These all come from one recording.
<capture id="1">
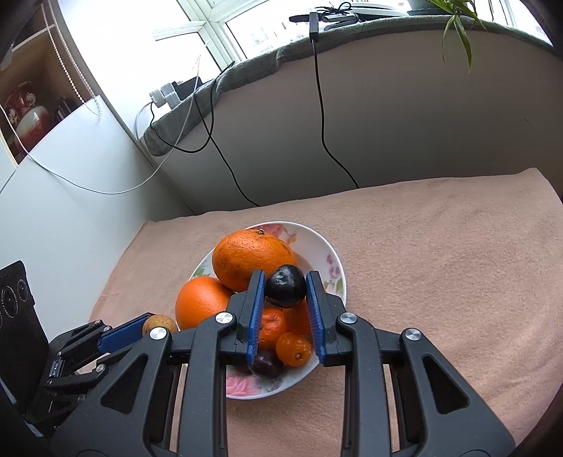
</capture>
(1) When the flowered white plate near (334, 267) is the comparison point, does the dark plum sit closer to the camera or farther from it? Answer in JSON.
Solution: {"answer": "closer"}
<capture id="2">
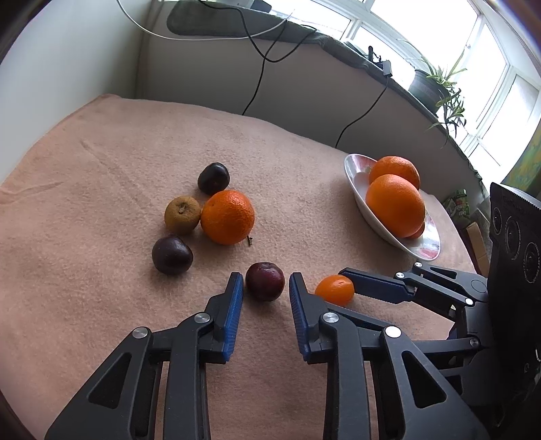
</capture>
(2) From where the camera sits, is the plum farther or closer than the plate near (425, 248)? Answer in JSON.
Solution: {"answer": "closer"}
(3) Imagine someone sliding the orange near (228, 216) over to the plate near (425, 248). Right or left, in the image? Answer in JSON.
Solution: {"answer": "right"}
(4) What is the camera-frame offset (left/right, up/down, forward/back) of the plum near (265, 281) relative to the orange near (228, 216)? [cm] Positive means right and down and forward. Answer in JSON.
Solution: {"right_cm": 2.3, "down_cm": 3.9, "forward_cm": -1.1}
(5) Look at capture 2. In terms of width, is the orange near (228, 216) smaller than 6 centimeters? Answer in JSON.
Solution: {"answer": true}
